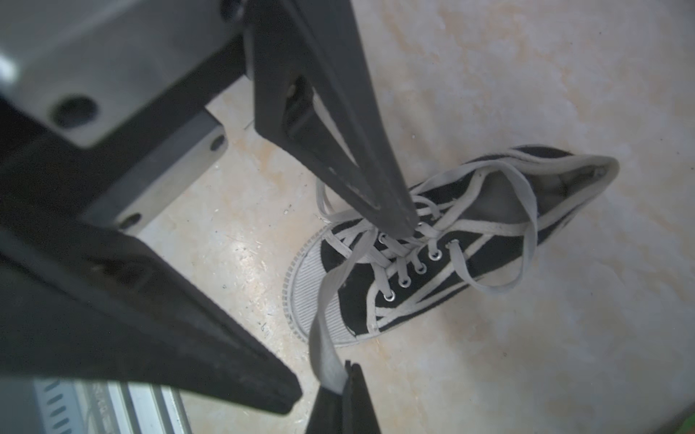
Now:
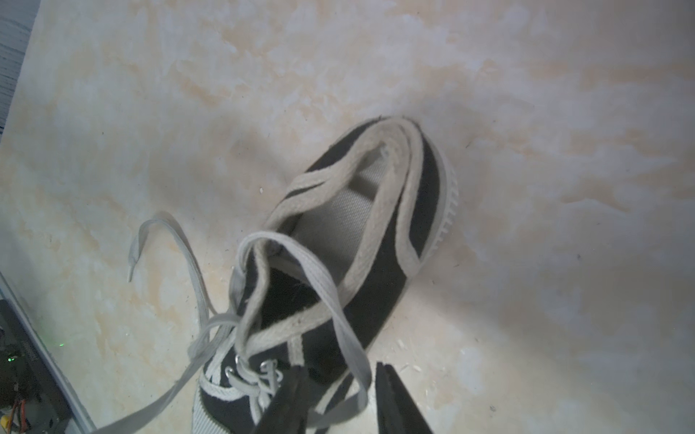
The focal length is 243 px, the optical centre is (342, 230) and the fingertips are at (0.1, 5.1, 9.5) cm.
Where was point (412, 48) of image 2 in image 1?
[563, 123]
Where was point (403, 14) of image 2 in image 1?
[568, 100]
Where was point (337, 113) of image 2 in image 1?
[497, 126]
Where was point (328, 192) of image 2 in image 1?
[546, 171]
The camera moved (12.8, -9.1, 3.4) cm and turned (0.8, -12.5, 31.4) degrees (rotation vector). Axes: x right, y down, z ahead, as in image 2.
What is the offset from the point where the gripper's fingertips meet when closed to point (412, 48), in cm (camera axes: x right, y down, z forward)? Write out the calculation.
Same point in image 1: (563, 123)
Lens distortion: small
Without the rotation = (563, 123) rotated by (-0.8, 12.5, -31.4) degrees = (560, -33)
Disparity in x = 560 - 412 = 148 px
Pixels from centre = 560 - 342 = 218 px
Depth = (focal length * move right - pixels from centre * move ahead) / disparity = (243 * 12.8 - 218 * 3.4) / 148 = (3110.4 - 741.2) / 148 = 2369.2 / 148 = 16.0 cm
Right of the camera: about 4.6 cm
Down from the camera: about -11.2 cm
From the fingertips = (right, down, depth) - fingertips = (4.6, -11.2, 16.0) - (0.1, 5.1, 9.5) = (4.5, -16.3, 6.5) cm
Would closing now pinch that exact spot? no
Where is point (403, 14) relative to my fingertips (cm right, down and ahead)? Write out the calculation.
Same point in image 1: (568, 100)
Lens distortion: small
Without the rotation = (568, 100) rotated by (-0.8, 12.5, -31.4) degrees = (550, -59)
Disparity in x = 550 - 403 = 147 px
Pixels from centre = 550 - 342 = 208 px
Depth = (focal length * move right - pixels from centre * move ahead) / disparity = (243 * 12.8 - 208 * 3.4) / 147 = (3110.4 - 707.2) / 147 = 2403.2 / 147 = 16.3 cm
Right of the camera: about 4.1 cm
Down from the camera: about -13.5 cm
From the fingertips = (right, down, depth) - fingertips = (4.1, -13.5, 16.3) - (0.1, 5.1, 9.5) = (4.0, -18.6, 6.8) cm
Would closing now pinch that exact spot? no
